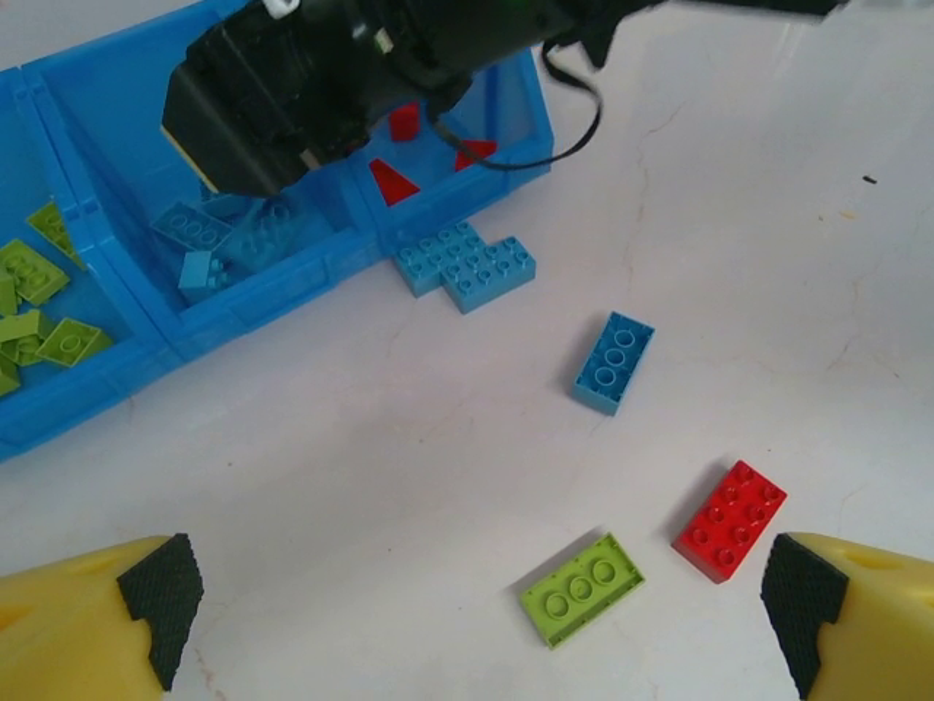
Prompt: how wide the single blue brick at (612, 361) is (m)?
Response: ~0.031 m

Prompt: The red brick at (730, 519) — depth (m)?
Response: ~0.321 m

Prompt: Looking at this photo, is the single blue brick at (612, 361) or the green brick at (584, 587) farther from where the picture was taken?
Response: the single blue brick

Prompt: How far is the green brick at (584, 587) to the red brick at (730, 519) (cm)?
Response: ~9.1 cm

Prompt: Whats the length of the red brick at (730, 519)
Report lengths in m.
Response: ~0.066 m

